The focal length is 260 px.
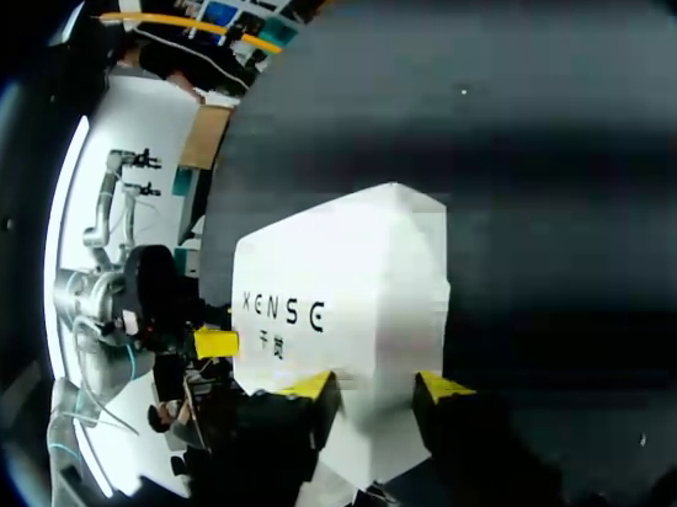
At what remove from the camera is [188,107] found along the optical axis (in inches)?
103.09

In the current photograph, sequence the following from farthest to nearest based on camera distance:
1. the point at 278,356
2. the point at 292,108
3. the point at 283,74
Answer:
the point at 283,74
the point at 292,108
the point at 278,356

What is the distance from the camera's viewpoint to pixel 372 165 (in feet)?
0.574

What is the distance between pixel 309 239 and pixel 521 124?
0.417 ft

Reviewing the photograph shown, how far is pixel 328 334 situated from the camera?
112mm

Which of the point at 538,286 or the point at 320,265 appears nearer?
the point at 538,286

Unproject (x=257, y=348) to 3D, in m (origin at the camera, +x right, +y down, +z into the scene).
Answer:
(-0.062, 0.070, 0.179)

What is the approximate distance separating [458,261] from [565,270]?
0.054m

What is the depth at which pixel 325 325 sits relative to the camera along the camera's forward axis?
11.4 centimetres

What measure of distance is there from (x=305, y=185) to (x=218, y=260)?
1.122 feet

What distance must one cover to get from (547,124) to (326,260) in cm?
13.0

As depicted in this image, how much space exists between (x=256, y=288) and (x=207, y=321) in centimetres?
15.4

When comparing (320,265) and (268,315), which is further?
(268,315)

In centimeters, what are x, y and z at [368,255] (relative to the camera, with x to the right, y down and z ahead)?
(1.2, 0.1, 9.8)

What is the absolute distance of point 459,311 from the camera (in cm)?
11.3

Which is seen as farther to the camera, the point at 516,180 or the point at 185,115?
the point at 185,115

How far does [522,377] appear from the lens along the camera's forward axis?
0.270 feet

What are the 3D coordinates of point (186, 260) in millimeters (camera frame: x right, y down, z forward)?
(-1626, 42, 2408)

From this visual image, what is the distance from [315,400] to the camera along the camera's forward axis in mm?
77

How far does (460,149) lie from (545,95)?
0.062 meters

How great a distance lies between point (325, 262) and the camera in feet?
0.392

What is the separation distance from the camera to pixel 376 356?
8.9cm

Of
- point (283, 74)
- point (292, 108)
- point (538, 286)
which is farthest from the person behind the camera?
point (283, 74)
